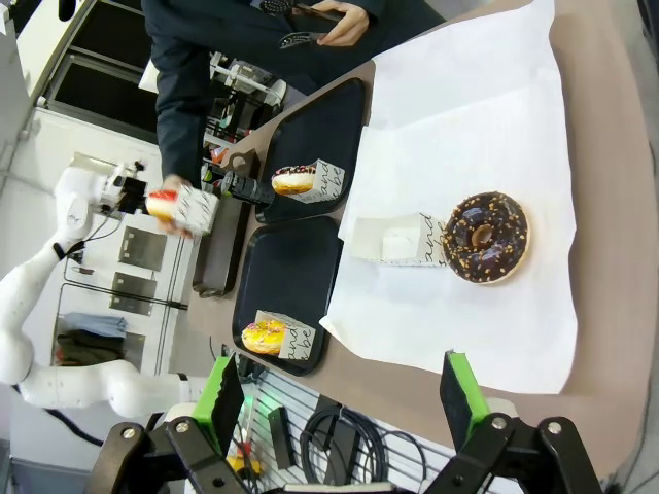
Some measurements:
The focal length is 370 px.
Q1. Give the depth of the chocolate donut seen at [484, 237] relative to the camera. Use a full sentence.
A1. From the viewpoint of this photo, the chocolate donut seen at [484, 237] is 341 mm away.

Q2. does the camera sit more than 800 mm from the point at [300, 369]
A2. no

Q3. In this picture, how far from the camera is the point at [252, 54]? Use a full sentence.
A3. The range from the camera to the point at [252, 54] is 726 mm.

Q4. Give me the depth of the point at [328, 101]. Use a full sentence.
A4. The camera is separated from the point at [328, 101] by 705 mm.

Q5. From where this photo was taken, how far away is the point at [437, 77]? Use a full sentence.
A5. From the viewpoint of this photo, the point at [437, 77] is 451 mm away.

Q6. How far from the camera would you say the point at [25, 174] is? Use a full sentence.
A6. Along the camera's viewing axis, the point at [25, 174] is 2914 mm out.

Q7. Let me check the distance from the point at [443, 92] to the chocolate donut seen at [484, 237]. Use a full sentence.
A7. The real-world distance between the point at [443, 92] and the chocolate donut seen at [484, 237] is approximately 221 mm.

Q8. I'd like the distance from the camera to the point at [408, 107]. Use a full sentence.
A8. The point at [408, 107] appears at a camera distance of 486 mm.

